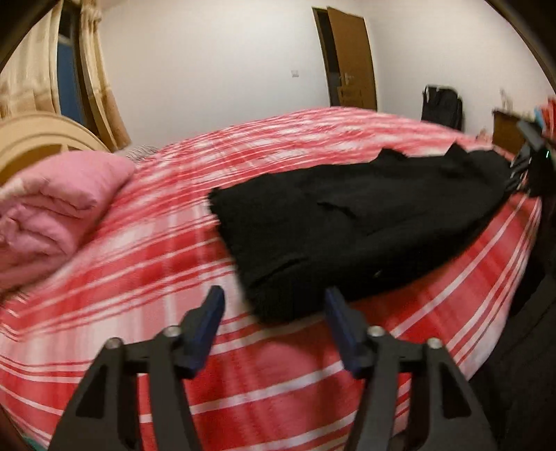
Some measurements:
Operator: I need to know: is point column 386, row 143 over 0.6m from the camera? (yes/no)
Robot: No
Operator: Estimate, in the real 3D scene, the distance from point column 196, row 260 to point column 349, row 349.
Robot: 0.164m
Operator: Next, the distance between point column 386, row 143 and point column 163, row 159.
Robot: 0.778m
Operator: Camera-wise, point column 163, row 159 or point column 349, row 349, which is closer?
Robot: Point column 349, row 349
